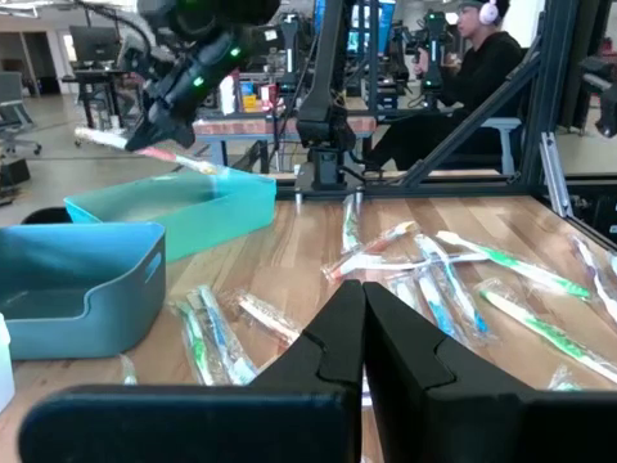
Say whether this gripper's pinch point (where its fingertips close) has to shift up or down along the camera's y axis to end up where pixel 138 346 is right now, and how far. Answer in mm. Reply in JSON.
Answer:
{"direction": "down", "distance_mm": 87}

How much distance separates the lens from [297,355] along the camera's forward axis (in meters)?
0.067

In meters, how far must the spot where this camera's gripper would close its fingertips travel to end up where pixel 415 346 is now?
0.039

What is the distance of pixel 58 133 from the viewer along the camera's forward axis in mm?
4943

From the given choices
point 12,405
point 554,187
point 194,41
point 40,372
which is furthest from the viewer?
point 554,187

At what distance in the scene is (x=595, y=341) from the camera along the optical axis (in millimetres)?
360

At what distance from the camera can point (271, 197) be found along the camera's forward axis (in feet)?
2.140

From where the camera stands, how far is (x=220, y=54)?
0.507m

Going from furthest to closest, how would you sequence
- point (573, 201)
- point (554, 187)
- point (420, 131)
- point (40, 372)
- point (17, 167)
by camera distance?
point (17, 167)
point (420, 131)
point (573, 201)
point (554, 187)
point (40, 372)

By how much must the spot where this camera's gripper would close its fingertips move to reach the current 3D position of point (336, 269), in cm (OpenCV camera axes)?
(2.0, 2.6, 39.7)

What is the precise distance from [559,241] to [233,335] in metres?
0.452

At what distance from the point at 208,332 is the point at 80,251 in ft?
0.629

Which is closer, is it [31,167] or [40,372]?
[40,372]

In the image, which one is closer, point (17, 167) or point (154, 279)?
point (154, 279)

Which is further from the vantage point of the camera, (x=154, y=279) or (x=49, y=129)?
(x=49, y=129)

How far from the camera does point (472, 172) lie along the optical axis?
81.8cm

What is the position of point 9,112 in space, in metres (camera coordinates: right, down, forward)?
(-3.180, -1.266, 4.513)

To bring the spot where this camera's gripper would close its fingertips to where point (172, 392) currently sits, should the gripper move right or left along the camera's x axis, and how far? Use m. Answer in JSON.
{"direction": "left", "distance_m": 0.026}

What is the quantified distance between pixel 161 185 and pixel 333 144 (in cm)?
30.9

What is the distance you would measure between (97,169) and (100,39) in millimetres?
1434

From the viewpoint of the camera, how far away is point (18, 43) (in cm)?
470.2

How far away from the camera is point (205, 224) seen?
0.579 meters

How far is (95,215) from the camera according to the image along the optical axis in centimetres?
62.8

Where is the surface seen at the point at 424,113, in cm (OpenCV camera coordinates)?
(49.5, -49.9, 175.2)

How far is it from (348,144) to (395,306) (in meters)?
0.678

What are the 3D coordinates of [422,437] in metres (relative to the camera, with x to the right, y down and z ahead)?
(0.017, 0.030, 0.060)

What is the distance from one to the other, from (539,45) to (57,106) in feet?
19.011
